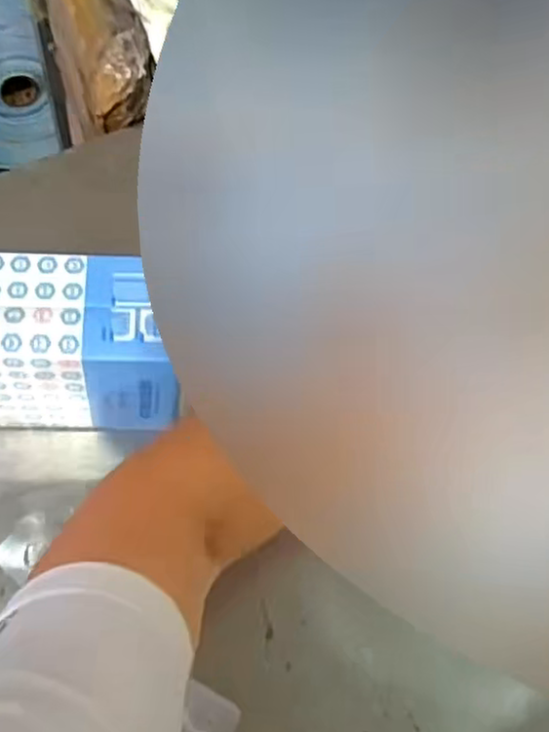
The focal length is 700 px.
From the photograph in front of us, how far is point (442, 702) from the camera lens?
57.8 cm

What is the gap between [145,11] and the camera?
75.6 cm

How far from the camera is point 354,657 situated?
23.04 inches

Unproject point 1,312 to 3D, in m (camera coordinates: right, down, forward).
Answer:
(-0.203, -0.039, 0.496)

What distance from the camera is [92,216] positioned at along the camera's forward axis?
0.78 metres

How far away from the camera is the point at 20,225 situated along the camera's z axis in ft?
2.46

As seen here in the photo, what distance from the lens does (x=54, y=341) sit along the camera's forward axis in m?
0.49

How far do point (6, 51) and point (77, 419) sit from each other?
1.18 m

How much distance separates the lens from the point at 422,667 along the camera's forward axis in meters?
0.59

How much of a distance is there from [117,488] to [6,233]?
50.4 cm

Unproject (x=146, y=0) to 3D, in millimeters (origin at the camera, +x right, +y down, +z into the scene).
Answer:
(-144, -400, 762)

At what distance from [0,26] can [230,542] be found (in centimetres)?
139.6

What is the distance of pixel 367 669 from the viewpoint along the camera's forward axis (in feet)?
1.91

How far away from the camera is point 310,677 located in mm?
573

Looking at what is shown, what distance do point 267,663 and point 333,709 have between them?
0.06 metres

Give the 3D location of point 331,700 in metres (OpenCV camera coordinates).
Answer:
(0.043, 0.271, 0.570)
